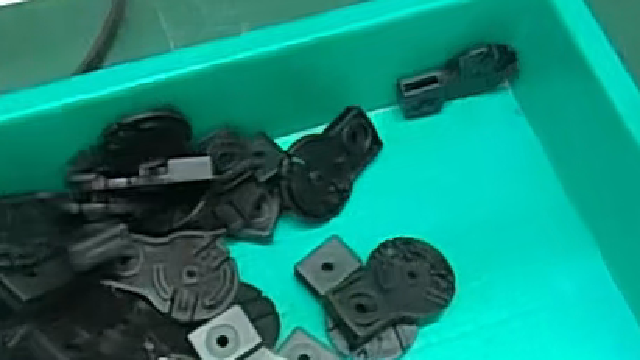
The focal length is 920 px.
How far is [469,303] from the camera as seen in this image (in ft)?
1.45

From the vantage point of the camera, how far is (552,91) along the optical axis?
1.482ft

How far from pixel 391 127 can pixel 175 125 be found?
12.1cm

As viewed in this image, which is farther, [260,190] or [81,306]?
[260,190]

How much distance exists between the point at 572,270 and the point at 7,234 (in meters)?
0.26

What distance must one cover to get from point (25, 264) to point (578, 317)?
253 mm

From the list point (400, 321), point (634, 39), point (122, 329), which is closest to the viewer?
point (122, 329)

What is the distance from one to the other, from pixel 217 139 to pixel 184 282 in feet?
0.23

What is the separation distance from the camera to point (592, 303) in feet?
1.45

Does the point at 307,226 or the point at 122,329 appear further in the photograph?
the point at 307,226

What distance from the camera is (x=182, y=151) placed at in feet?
1.39

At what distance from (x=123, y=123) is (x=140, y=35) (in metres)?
0.12

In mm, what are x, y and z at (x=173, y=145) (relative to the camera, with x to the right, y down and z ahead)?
(-67, -16, 422)

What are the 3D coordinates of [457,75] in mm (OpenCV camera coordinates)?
(69, -52, 459)

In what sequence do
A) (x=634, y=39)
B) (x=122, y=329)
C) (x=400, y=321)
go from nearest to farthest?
(x=122, y=329), (x=400, y=321), (x=634, y=39)

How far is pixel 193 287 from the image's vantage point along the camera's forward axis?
410 millimetres

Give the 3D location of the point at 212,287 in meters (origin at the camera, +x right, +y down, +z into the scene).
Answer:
(-0.048, 0.048, 0.413)

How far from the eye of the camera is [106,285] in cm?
39.4

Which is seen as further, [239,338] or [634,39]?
[634,39]

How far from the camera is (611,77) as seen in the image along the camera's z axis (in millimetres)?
409

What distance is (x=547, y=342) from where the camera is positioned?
434 mm

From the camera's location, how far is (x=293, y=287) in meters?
0.43

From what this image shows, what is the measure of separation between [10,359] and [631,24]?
38.0cm
